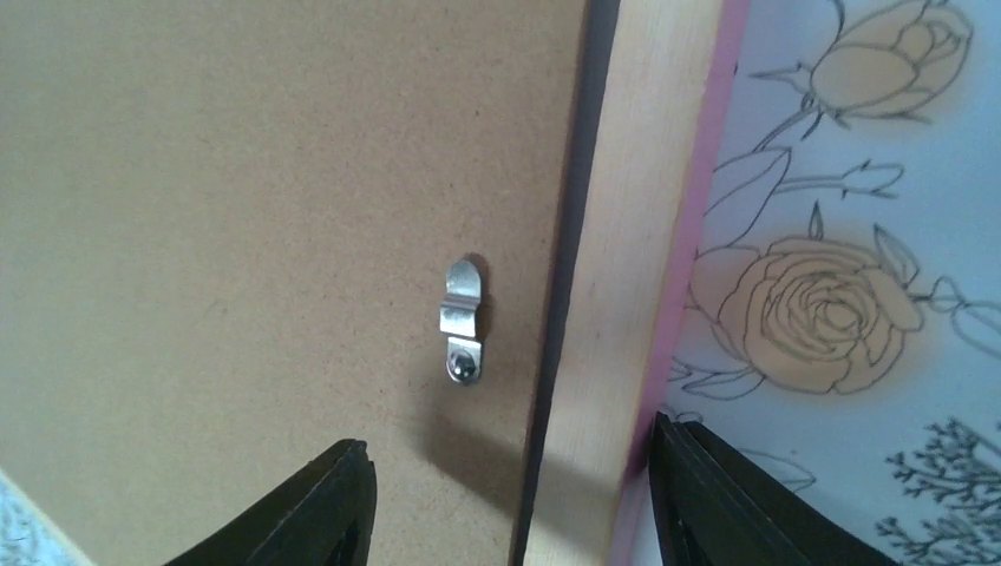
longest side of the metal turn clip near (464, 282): 30 mm
